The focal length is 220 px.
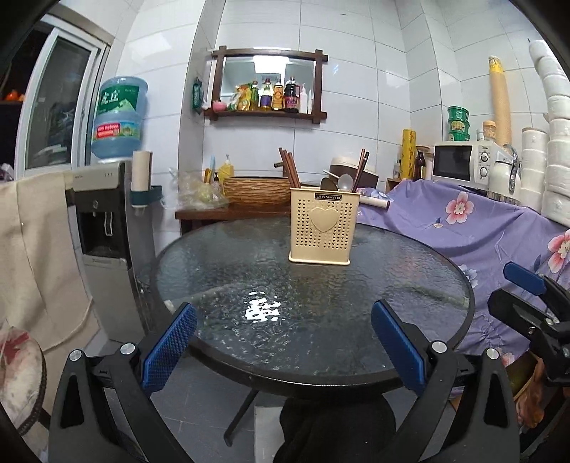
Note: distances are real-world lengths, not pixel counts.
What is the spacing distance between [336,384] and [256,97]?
1.417 m

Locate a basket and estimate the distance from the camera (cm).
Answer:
(257, 191), 97.1 cm

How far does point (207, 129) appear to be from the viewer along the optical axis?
48.65 inches

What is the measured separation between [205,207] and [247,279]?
2.334 feet

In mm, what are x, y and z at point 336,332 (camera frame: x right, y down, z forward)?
(68, 121, 262)

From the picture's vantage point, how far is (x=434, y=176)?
1035 millimetres

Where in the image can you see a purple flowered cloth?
[481, 228]

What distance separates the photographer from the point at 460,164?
0.811m

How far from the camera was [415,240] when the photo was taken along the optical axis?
662mm

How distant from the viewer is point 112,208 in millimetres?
685

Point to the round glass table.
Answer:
[310, 306]

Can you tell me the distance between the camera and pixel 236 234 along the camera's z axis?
0.642 meters

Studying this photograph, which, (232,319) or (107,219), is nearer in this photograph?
(232,319)

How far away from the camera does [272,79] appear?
44.47 inches

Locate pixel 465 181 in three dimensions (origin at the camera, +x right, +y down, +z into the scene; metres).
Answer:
(0.906, -0.290, 0.787)

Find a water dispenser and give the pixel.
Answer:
(103,221)

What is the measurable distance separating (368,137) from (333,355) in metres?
1.496

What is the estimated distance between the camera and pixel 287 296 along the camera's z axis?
34.3 centimetres

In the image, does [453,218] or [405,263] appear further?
[453,218]

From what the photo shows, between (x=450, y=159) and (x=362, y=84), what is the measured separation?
0.818 m

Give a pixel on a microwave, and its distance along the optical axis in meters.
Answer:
[463,162], 0.780 meters

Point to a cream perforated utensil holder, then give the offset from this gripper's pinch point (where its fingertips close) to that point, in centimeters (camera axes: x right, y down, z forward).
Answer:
(323, 228), offset (7.9, -5.7, 30.7)

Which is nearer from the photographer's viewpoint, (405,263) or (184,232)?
(405,263)
